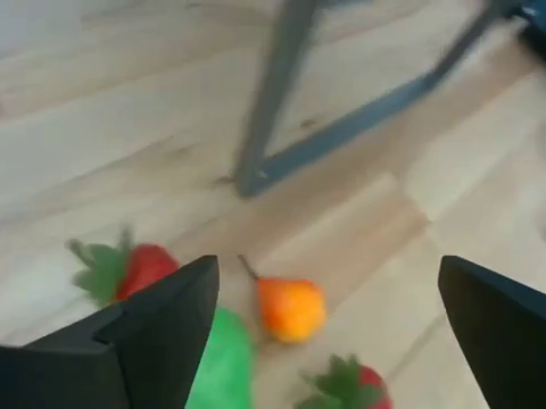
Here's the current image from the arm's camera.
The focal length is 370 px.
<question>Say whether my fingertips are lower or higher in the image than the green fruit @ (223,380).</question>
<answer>Higher.</answer>
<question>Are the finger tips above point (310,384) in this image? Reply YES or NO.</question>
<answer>YES.</answer>
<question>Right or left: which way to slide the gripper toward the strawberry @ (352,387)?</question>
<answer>Right.</answer>
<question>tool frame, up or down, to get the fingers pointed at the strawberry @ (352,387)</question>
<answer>Down.</answer>
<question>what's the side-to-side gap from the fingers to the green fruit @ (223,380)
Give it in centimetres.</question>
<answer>4 centimetres to the left.</answer>
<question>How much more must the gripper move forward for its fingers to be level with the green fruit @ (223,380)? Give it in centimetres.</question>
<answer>Roughly 2 centimetres.</answer>
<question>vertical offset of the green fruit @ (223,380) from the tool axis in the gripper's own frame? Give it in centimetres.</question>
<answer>6 centimetres down.</answer>
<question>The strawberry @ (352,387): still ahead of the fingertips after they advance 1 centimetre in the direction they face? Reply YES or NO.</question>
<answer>YES.</answer>
